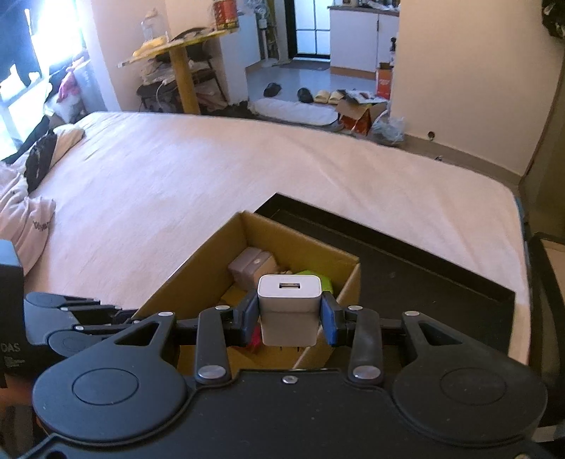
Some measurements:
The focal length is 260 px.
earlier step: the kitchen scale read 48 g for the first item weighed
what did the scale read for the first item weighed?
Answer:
it read 48 g.
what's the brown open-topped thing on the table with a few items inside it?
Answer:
a cardboard box
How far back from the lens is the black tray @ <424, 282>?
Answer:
around 33.6cm
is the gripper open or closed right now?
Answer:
it's partly open, with the fingers closed in on an object between them.
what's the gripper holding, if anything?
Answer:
a pale grey-white block
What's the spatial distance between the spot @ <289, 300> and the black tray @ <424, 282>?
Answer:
around 29.0cm
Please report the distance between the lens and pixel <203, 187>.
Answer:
around 50.9cm
